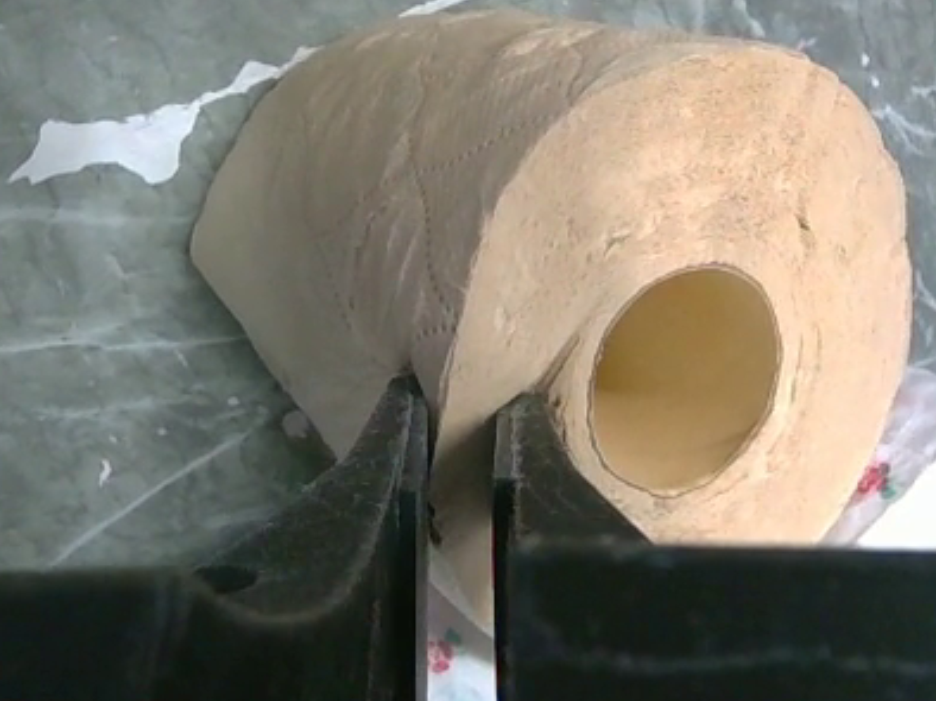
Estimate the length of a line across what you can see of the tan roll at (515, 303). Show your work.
Real size ≈ 12.7 cm
Edge pixels: (267, 365), (903, 207)
Size in the image = √((903 - 267)² + (365 - 207)²) = 655 px
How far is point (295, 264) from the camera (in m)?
0.172
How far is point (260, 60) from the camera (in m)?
0.211
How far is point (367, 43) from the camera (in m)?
0.191
